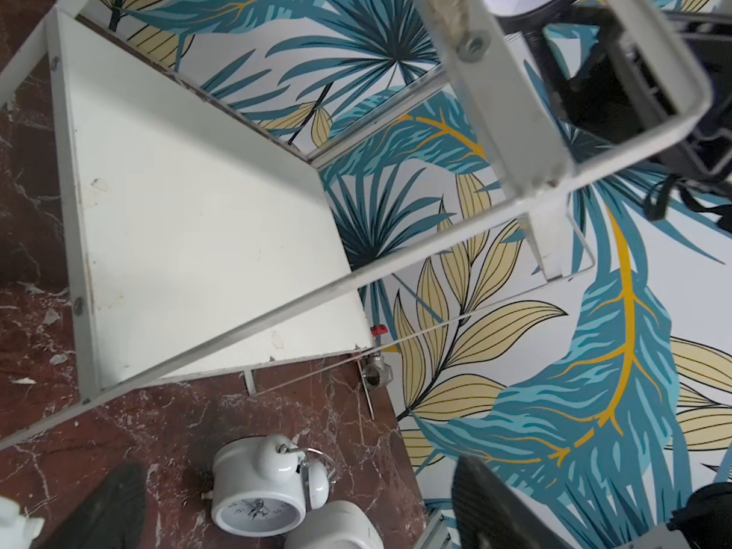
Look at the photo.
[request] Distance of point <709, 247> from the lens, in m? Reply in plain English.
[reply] The distance from the camera to point <709, 247> is 0.69 m.
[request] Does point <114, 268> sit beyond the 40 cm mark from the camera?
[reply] No
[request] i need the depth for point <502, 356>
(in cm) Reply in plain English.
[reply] The depth of point <502, 356> is 80 cm.
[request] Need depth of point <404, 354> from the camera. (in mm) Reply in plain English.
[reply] The camera sees point <404, 354> at a depth of 868 mm.
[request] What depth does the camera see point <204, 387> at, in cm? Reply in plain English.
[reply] Point <204, 387> has a depth from the camera of 41 cm.
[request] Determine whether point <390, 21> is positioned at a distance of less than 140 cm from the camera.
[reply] Yes
